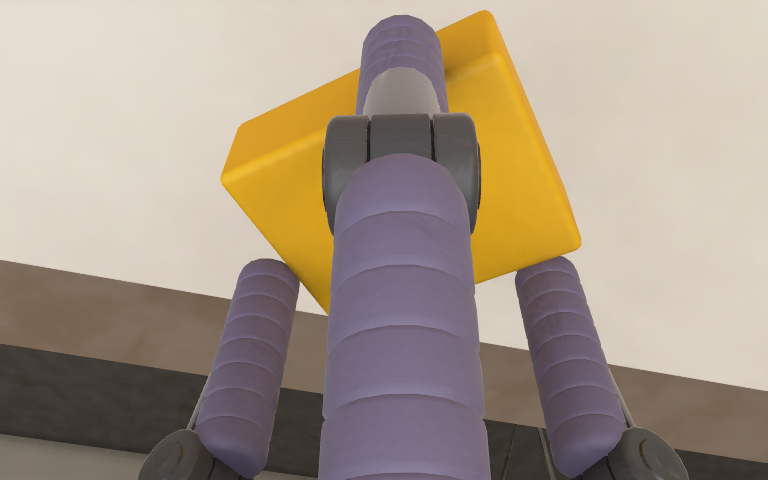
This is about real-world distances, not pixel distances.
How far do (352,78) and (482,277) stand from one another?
5.1 cm

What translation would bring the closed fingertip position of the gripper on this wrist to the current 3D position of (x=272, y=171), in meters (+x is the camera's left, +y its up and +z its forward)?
(0.026, 0.014, -0.003)

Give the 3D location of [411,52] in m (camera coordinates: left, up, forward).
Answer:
(-0.004, 0.028, 0.100)

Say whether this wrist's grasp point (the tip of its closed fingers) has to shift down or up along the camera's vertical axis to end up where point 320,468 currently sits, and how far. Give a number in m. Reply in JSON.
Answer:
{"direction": "down", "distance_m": 0.017}

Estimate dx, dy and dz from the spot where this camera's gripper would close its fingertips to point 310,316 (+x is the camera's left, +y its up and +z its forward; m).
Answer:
(0.045, -0.041, 0.238)

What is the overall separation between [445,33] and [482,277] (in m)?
0.052

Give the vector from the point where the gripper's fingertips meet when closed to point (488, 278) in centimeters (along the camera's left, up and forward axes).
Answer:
(-1.9, -0.7, 1.5)

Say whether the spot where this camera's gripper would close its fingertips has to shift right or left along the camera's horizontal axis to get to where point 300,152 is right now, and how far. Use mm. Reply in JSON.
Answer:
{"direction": "left", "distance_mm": 20}

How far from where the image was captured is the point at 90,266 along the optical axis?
11.13 inches

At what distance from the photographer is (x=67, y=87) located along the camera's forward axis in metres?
0.230

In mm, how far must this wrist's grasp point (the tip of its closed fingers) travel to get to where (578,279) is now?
41

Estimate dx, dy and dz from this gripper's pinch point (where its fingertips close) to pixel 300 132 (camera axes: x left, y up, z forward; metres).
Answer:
(0.020, 0.022, -0.004)

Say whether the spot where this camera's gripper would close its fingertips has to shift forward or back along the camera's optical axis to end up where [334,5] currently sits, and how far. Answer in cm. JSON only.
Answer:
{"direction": "forward", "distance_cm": 7.7}

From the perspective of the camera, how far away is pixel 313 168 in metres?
0.129

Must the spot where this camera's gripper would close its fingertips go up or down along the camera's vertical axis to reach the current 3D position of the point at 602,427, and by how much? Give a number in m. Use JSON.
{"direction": "down", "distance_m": 0.031}

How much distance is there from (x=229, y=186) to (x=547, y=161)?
0.205 ft

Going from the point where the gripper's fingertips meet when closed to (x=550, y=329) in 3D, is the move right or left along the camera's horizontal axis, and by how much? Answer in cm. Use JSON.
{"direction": "right", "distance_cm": 2.8}

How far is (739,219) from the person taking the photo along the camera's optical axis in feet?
0.855

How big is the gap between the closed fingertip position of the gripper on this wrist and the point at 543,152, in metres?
0.032

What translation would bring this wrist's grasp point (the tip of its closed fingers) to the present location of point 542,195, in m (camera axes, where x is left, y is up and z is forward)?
(-0.027, 0.010, 0.000)
